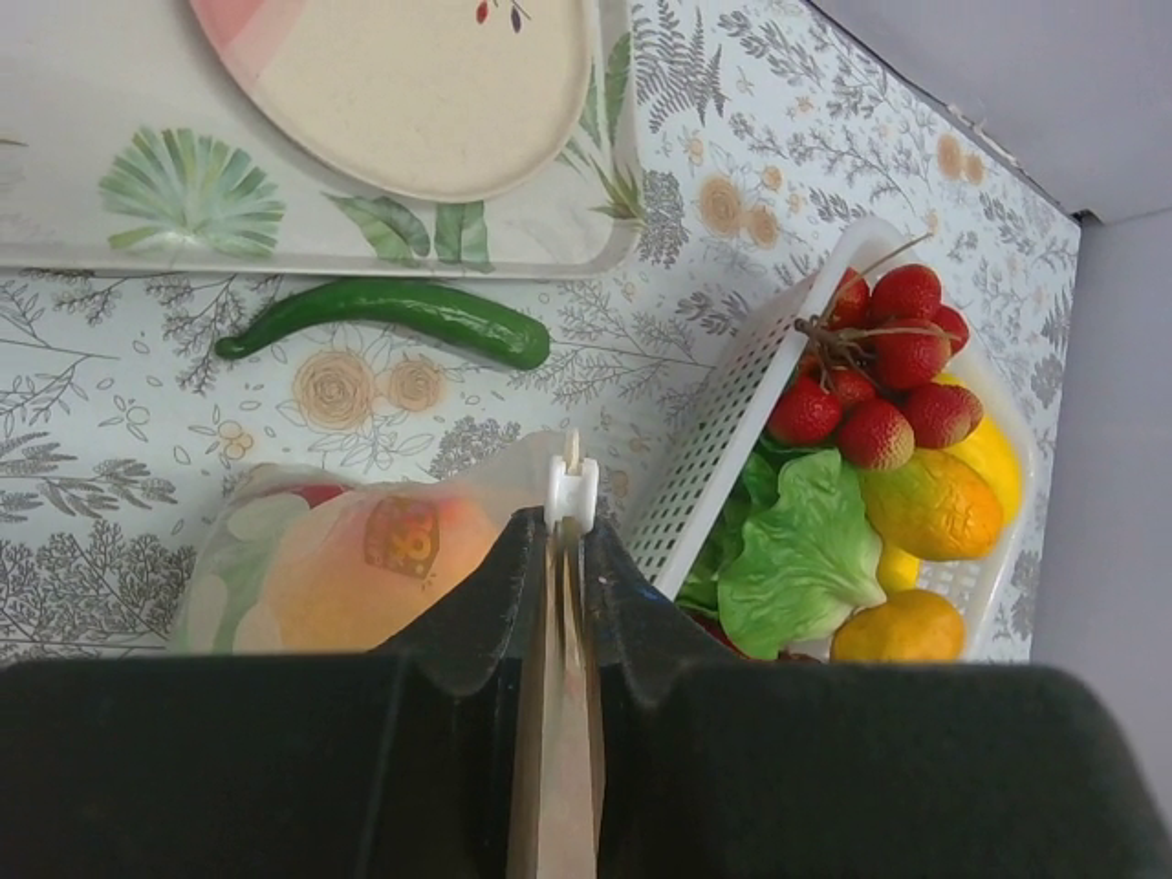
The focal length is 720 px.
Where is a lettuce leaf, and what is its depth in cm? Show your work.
Position in the image: (799, 575)
Edges: (693, 588), (863, 515)
Apparent size = √((863 - 693)² + (588 - 515)²) = 185 px
Physical size ≈ 10.8 cm
Depth = focal length × physical size / apparent size = 720 × 10.8 / 185 = 42.0 cm
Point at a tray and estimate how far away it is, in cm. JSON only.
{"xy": [140, 163], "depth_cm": 30.0}
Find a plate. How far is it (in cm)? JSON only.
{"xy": [442, 101], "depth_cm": 36.2}
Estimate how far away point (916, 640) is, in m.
0.431
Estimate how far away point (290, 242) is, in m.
0.333
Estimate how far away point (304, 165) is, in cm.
33.5
